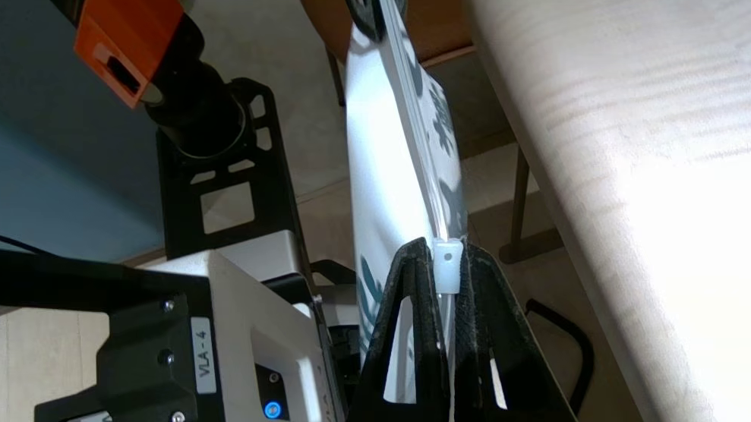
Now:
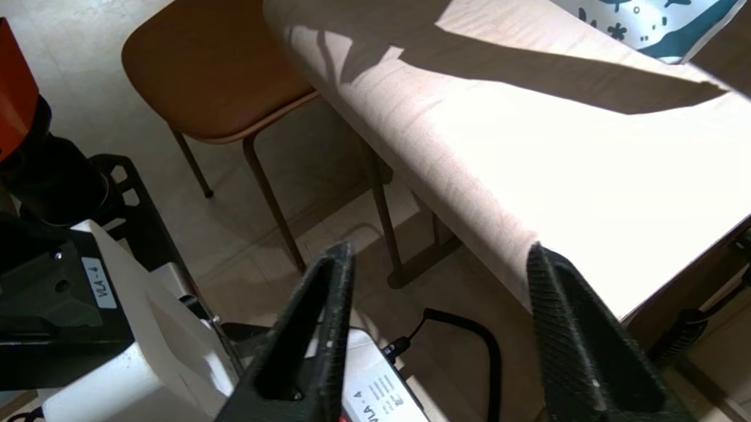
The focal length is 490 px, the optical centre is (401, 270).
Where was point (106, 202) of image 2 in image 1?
[239, 140]
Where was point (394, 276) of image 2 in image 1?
[508, 249]
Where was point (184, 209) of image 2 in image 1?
[316, 112]
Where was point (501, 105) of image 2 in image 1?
[741, 224]
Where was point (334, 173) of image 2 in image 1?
[476, 114]
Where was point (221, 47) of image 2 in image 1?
out of view
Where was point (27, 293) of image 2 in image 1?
[130, 351]
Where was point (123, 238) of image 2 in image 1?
[246, 184]
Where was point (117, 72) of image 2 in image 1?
out of view
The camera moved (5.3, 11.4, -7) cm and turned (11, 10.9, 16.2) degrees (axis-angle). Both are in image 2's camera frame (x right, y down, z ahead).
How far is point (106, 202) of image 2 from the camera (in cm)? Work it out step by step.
In image 1: (239, 140)
Lens distortion: small
With the camera's turn undone = (239, 140) rotated by (-11, -10.9, -16.2) degrees = (114, 296)
Parallax in y = 296 − 202 = 94 px
Pixels from centre = 296 − 270 = 26 px
Depth = (focal length × move down − pixels from centre × move ahead) / parallax = (490 × 11.4 − 26 × (-7)) / 94 = (5586 − (-182)) / 94 = 5768 / 94 = 61.4 cm
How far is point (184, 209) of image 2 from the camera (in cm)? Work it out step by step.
In image 1: (316, 112)
Lens distortion: small
With the camera's turn undone = (316, 112) rotated by (-11, -10.9, -16.2) degrees = (192, 247)
Parallax in y = 247 − 209 = 38 px
Pixels from centre = 247 − 270 = -23 px
Depth = (focal length × move down − pixels from centre × move ahead) / parallax = (490 × 11.4 − (-23) × (-7)) / 38 = (5586 − 161) / 38 = 5425 / 38 = 142.8 cm
